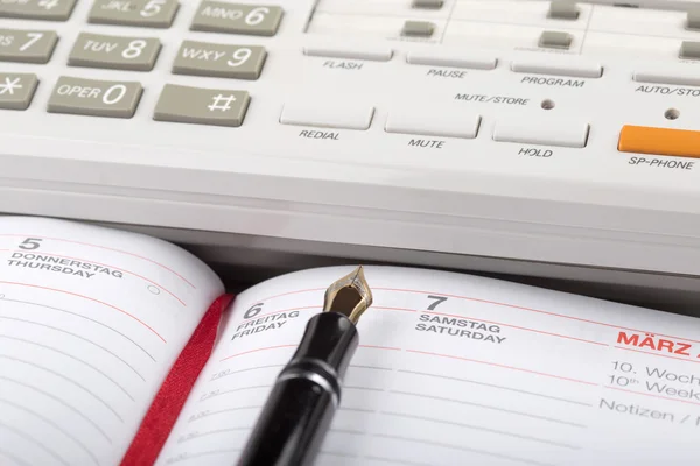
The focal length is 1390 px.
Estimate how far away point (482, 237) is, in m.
0.209
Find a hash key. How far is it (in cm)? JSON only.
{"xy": [201, 106], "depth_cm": 21.7}
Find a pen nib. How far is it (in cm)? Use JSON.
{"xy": [349, 296], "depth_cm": 19.7}
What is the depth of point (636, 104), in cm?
21.1
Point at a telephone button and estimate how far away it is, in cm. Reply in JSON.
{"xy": [543, 132], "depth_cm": 20.8}
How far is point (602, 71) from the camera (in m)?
0.216
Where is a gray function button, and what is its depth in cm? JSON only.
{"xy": [95, 97], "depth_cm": 21.9}
